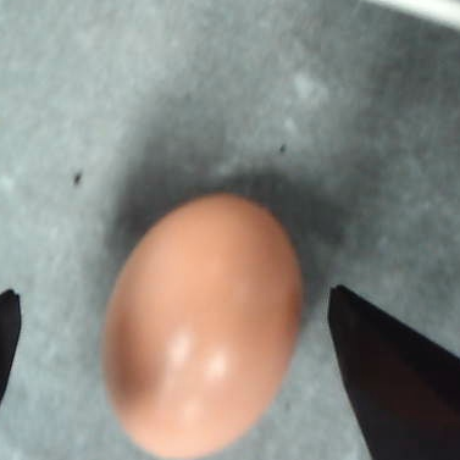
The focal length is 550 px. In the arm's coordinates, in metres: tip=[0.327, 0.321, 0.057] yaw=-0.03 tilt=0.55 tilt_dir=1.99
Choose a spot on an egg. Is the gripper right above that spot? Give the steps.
Egg: pixel (204, 326)
Going straight down, the gripper lands at: (178, 306)
Error right in the picture ≈ 0.008 m
Error up in the picture ≈ -0.003 m
Picture right, in the arm's axes = (cos(yaw), sin(yaw)) = (cos(-0.03), sin(-0.03)) = (1.000, -0.030)
Picture up, in the arm's axes = (-sin(yaw), cos(yaw)) = (0.030, 1.000)
Move = error right × picture right + error up × picture up = 0.008 × (1.000, -0.030) + (-0.003) × (0.030, 1.000) = (0.008, -0.003) m
New position = tip + move = (0.327, 0.321) + (0.008, -0.003) = (0.335, 0.318) m
Distance to move = √(0.008² + (-0.003)²) = 0.009 m
Lined up (within 0.02 m)? 0.009 < 0.02, so yes
